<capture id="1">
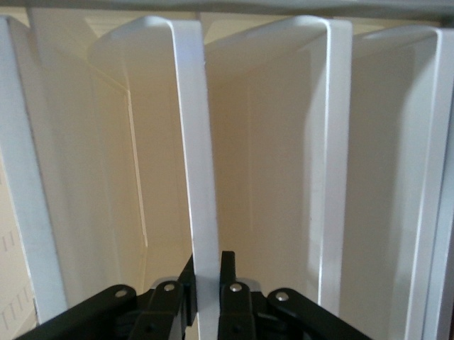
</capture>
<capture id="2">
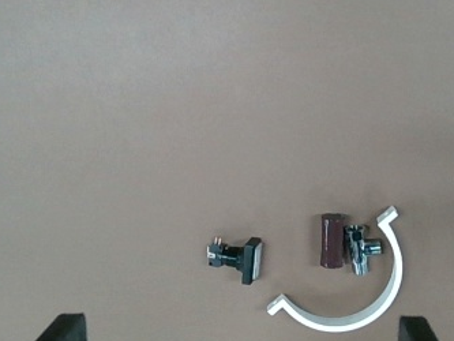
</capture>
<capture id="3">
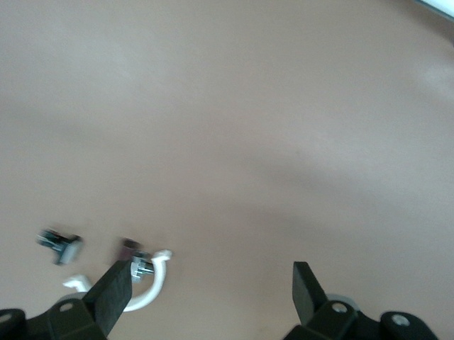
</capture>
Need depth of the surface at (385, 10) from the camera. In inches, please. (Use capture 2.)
23.1 inches

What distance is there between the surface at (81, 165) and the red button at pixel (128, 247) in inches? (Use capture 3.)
6.7 inches

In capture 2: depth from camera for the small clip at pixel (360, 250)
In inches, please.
24.5 inches

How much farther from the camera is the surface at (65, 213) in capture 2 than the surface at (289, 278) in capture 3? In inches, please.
5.0 inches

